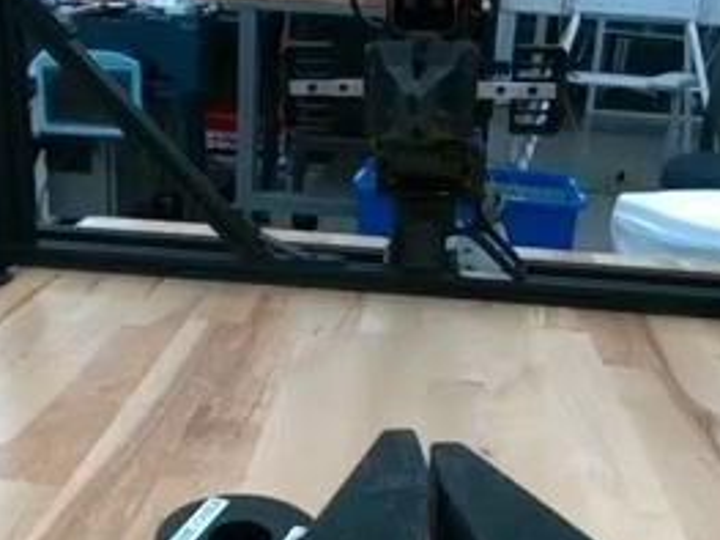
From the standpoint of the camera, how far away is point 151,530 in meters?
0.409

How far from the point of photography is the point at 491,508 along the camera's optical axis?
0.084m

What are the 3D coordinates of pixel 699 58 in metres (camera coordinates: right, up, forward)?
(1.786, 1.106, 4.779)

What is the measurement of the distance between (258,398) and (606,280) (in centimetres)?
37.8

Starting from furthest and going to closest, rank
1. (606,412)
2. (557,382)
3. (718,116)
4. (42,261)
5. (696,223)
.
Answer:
(718,116), (696,223), (42,261), (557,382), (606,412)

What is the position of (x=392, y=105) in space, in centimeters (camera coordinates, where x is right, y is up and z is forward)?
(2.5, 12.6, 69.4)

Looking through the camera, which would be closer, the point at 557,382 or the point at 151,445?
the point at 151,445

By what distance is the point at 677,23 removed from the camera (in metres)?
4.819

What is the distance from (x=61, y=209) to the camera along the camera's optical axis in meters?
2.741

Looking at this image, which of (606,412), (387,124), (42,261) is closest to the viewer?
(606,412)

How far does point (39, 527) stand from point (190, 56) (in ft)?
7.276

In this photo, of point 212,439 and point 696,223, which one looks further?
point 696,223

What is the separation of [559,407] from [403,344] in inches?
5.28

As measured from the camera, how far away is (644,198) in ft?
6.334

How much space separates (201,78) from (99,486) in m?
2.193

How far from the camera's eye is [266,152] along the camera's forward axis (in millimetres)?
2833

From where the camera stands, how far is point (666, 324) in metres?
0.729

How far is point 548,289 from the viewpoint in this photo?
2.474ft

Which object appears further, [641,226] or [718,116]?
[718,116]

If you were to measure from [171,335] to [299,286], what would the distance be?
0.505 ft

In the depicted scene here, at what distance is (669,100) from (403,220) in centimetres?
456.6

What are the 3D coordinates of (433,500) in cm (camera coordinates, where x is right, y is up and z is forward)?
(0.7, -2.3, 8.7)

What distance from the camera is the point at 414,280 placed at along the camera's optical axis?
0.754 metres
